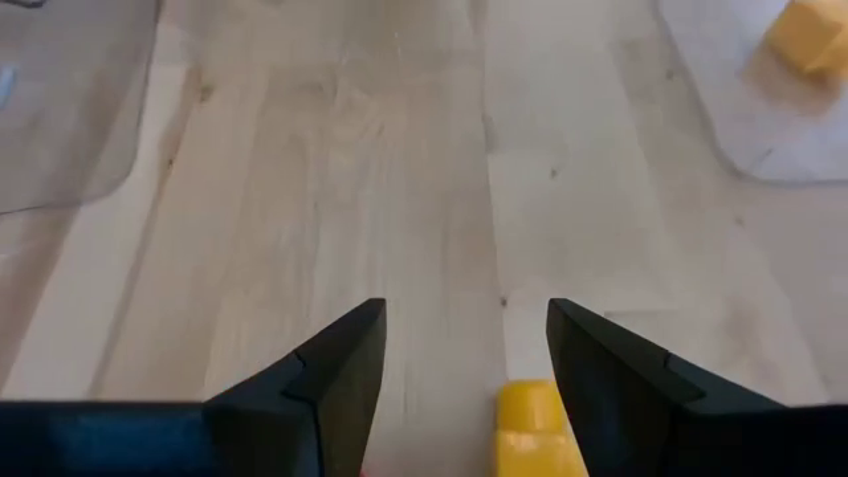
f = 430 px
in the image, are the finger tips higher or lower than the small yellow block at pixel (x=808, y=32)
Lower
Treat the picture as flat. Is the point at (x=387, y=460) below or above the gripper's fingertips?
Below
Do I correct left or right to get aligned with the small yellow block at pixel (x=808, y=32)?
right
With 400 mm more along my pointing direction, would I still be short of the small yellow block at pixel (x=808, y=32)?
No
